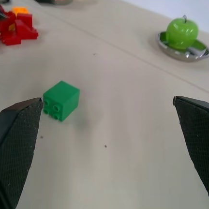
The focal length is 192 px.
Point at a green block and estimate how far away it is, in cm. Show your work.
Pixel: (61, 100)
Endpoints: (51, 117), (68, 83)
Size in pixels = sqrt((68 - 51)**2 + (117 - 83)**2) = 38 px
Real size ~ 4.8 cm
Distance = focal length * real size / size in pixels = 192 * 4.8 / 38 = 24.3 cm
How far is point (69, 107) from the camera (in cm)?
24.8
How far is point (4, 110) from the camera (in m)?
0.076
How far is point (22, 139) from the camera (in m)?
0.074
